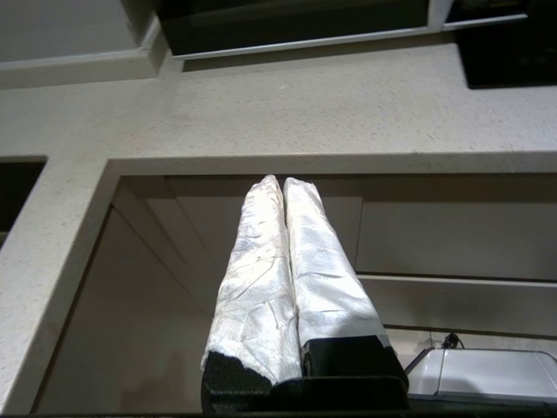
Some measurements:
farthest of the point at 368,273 and the point at 494,204 = the point at 368,273
farther one between the point at 205,259 and the point at 407,112 = the point at 205,259
depth of the point at 105,107 = 579 mm
the point at 368,159 camera range = 470 mm
depth at the point at 210,197 = 605 mm
